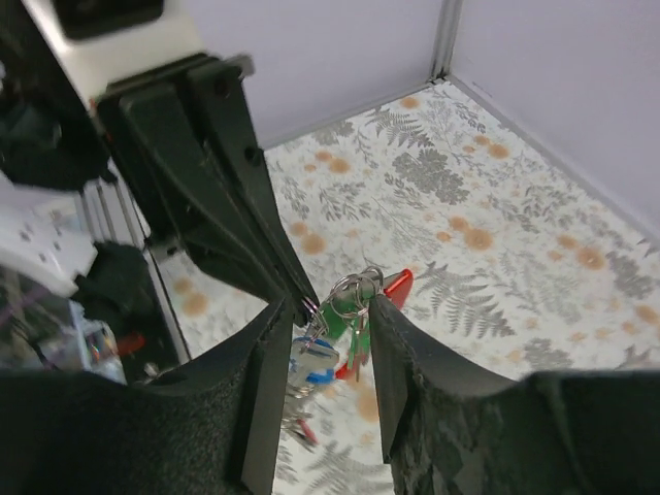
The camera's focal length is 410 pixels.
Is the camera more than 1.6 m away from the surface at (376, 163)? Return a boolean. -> False
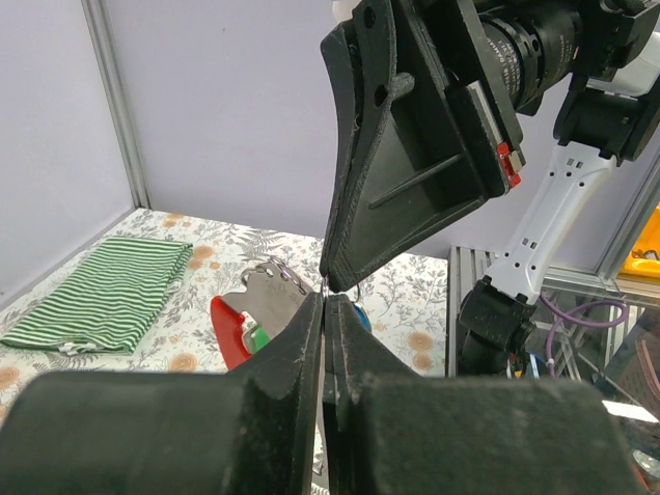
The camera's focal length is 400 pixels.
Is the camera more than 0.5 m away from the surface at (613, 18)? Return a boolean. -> False
